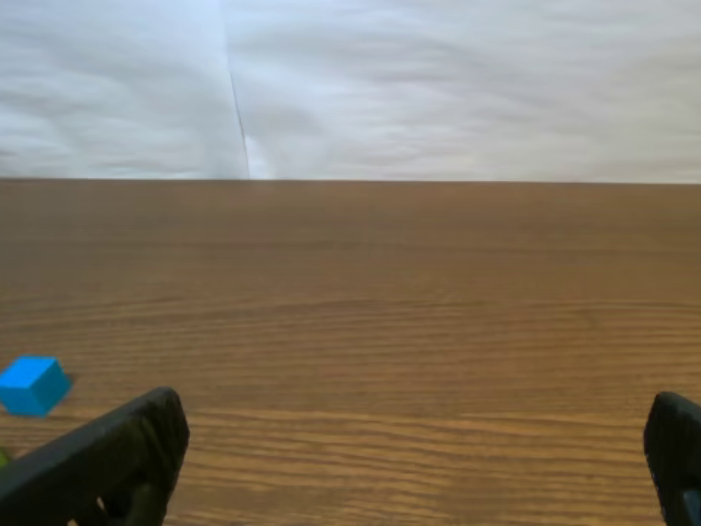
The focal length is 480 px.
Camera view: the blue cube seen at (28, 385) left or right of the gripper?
left
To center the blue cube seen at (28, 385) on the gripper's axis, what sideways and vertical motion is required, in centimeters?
24.6cm left, 13.3cm down
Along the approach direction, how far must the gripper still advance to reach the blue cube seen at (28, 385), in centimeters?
15.1cm
